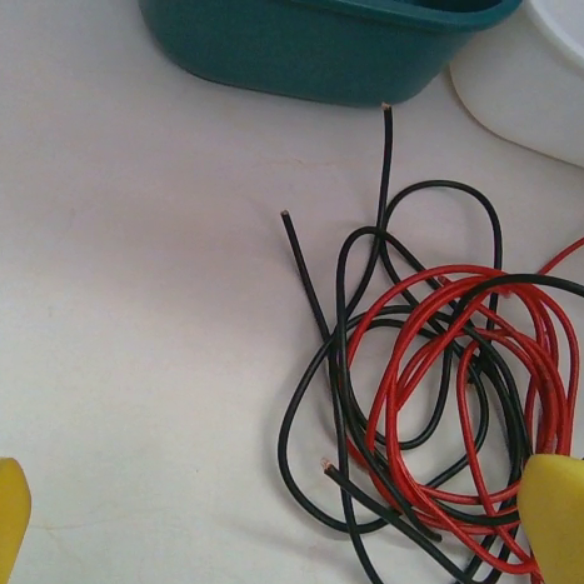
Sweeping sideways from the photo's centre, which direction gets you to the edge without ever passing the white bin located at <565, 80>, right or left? left
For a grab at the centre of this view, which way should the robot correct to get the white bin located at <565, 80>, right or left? right
